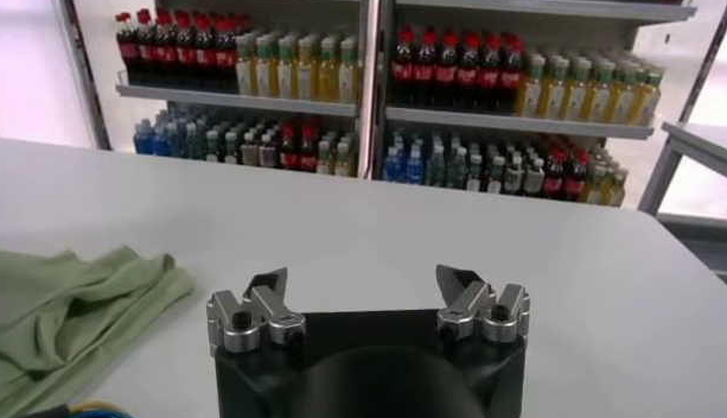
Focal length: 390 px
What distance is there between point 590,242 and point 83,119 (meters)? 2.63 m
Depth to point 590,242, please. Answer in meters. 0.47 m
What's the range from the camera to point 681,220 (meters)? 1.96 m
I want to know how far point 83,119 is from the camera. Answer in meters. 2.25 m
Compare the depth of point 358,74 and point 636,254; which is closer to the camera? Point 636,254
